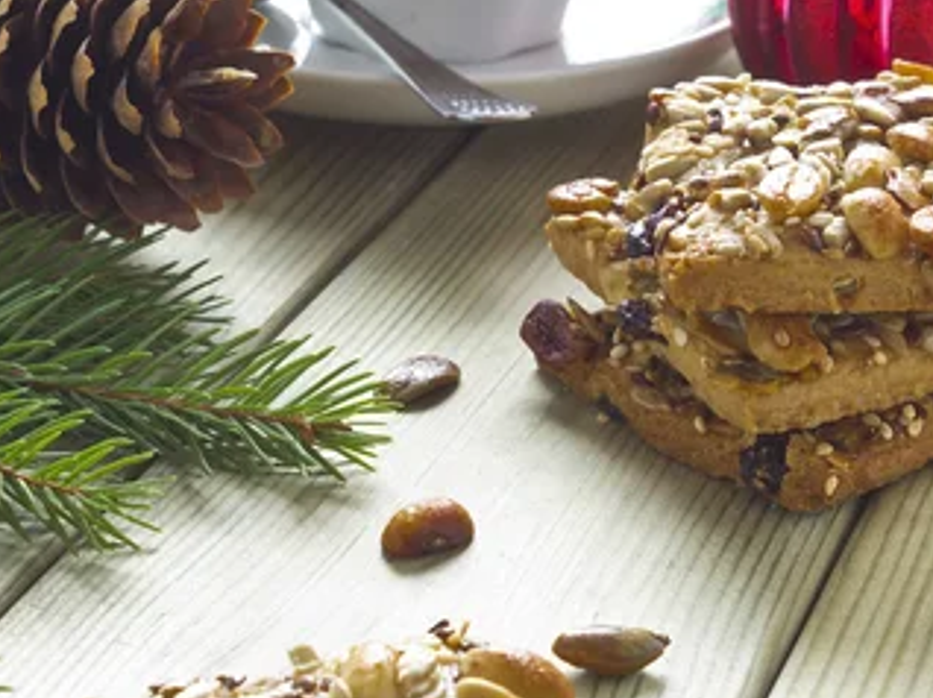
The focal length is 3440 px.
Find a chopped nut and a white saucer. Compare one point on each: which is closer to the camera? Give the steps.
Chopped nut: at (523, 676), depth: about 47.7 cm
White saucer: at (597, 42), depth: about 66.6 cm
Comparison: 47.7 < 66.6
Closer: chopped nut
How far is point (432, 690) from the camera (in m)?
0.474
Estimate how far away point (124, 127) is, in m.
0.571
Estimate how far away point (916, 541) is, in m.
0.523
